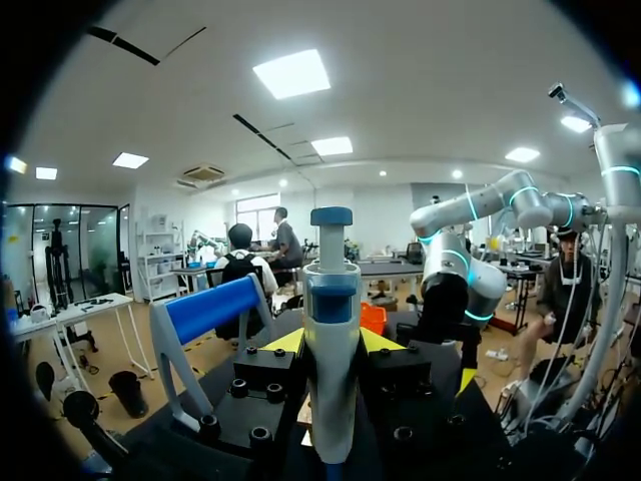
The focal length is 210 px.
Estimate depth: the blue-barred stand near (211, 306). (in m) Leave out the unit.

0.33

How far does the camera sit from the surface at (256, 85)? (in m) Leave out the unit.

1.51

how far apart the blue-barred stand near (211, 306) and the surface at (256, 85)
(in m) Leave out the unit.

2.14

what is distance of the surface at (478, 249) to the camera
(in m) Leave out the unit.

4.61

